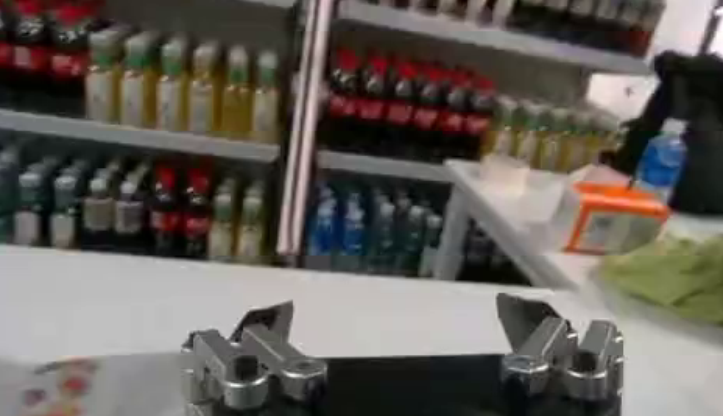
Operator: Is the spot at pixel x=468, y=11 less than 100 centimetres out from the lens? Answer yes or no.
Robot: No
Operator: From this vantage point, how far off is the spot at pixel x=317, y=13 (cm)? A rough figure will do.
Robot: 104 centimetres
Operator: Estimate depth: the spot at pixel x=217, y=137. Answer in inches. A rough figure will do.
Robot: 48 inches
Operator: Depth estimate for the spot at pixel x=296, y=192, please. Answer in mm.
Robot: 1173 millimetres
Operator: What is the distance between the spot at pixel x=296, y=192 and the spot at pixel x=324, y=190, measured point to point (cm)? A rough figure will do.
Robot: 29 centimetres
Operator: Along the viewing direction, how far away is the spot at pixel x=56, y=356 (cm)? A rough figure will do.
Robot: 38 centimetres
